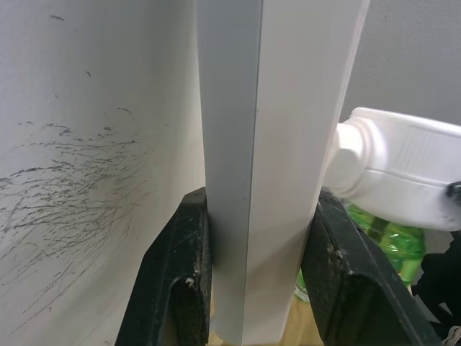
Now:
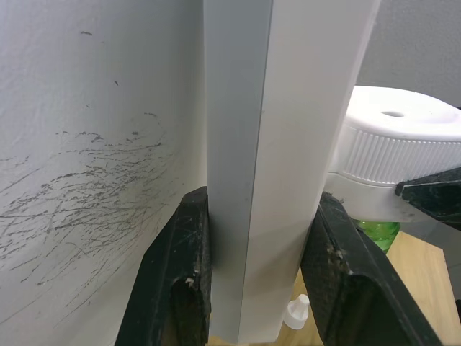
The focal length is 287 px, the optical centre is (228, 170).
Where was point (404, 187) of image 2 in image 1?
moved
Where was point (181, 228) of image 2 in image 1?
on the gripper
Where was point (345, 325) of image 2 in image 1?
on the gripper
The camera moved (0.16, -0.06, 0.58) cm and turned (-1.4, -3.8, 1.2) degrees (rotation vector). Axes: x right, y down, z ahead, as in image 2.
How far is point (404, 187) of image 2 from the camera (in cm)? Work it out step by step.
In image 1: it moved, so can't triangulate
Estimated depth ≈ 9.2 cm
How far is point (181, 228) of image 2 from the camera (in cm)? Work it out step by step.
In image 1: it moves with the camera, so can't triangulate
Estimated depth ≈ 6.8 cm
